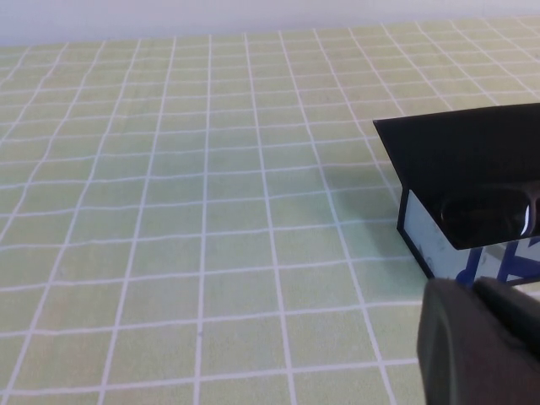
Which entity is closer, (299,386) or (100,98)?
(299,386)

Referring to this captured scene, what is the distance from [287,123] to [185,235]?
18.8cm

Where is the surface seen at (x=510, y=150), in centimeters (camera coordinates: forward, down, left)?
(33.6, -3.9, -15.9)

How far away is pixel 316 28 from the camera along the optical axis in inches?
28.97

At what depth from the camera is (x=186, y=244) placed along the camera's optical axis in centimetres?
35.4

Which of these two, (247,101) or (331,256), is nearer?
(331,256)

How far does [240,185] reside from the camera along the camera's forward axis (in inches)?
16.24

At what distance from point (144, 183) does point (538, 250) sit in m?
0.29

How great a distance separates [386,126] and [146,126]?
253 mm

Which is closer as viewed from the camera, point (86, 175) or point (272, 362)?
point (272, 362)

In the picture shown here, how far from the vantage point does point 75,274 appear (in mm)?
334

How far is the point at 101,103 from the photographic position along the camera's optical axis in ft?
1.82

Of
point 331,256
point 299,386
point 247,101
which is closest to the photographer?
point 299,386

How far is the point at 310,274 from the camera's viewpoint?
1.062 feet

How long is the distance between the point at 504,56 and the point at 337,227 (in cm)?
39.7

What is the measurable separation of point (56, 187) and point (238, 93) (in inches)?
9.02

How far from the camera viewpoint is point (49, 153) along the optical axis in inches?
18.40

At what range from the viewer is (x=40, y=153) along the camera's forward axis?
47.0cm

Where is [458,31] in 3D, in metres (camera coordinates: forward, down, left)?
(0.697, -0.242, -0.260)

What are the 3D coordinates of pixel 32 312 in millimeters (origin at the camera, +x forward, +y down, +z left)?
(308, 62, 141)

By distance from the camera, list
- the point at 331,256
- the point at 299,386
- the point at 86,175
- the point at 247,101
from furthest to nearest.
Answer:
the point at 247,101 > the point at 86,175 > the point at 331,256 > the point at 299,386

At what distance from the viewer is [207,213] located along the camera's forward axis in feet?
1.26

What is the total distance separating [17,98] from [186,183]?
0.934 ft
